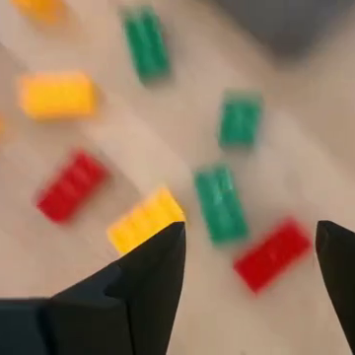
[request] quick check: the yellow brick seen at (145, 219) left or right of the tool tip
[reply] Left.
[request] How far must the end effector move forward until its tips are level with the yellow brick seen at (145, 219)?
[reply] 0.14 meters.
